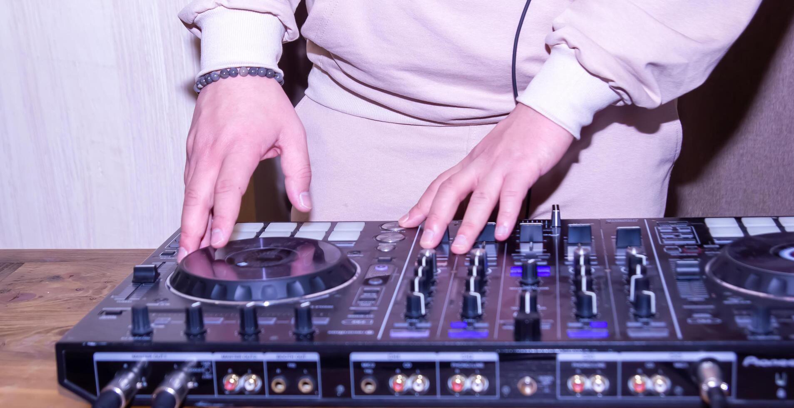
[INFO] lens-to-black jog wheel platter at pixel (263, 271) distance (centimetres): 83.9
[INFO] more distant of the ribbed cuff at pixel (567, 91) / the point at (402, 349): ribbed cuff at pixel (567, 91)
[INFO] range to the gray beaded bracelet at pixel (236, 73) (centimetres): 108.6
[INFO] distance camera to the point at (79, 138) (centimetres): 133.7
